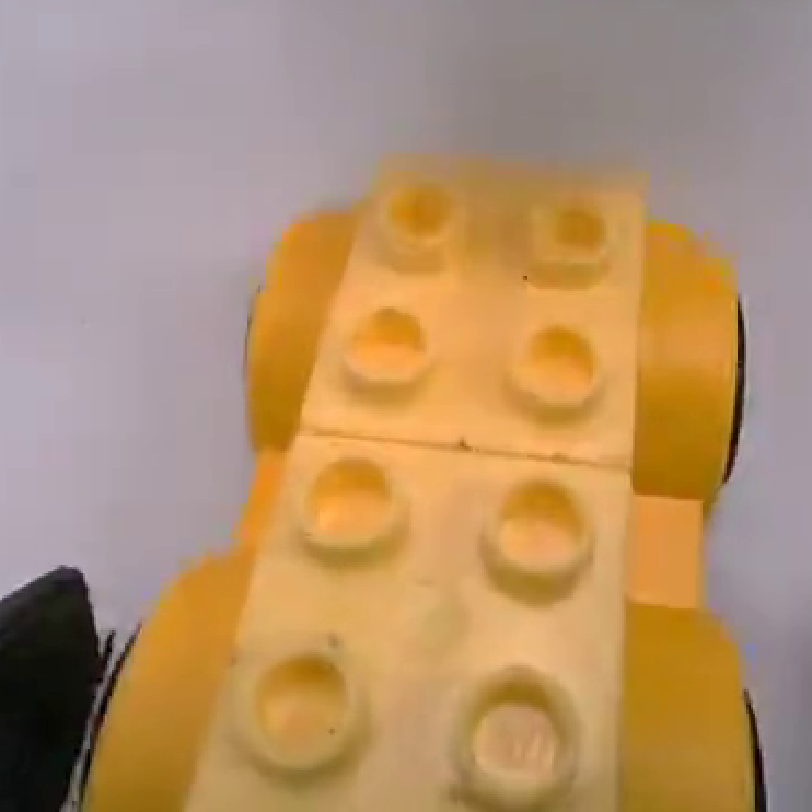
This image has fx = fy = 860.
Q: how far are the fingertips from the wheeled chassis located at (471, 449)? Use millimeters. The fingertips are 26 millimeters from the wheeled chassis located at (471, 449).
